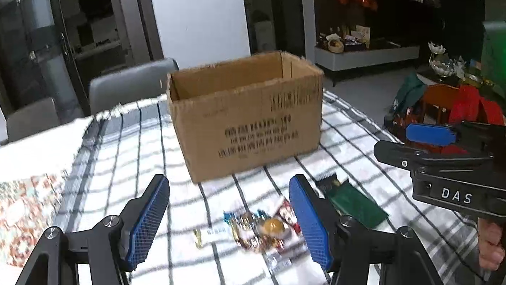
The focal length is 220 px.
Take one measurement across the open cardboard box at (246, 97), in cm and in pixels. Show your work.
Physical size: about 20.5 cm
Edges: (237, 58), (264, 165)
Size in pixels = sqrt((264 - 237)^2 + (165 - 58)^2) = 110 px
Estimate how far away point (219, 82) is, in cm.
42.5
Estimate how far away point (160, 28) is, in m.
1.292
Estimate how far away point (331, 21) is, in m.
2.270
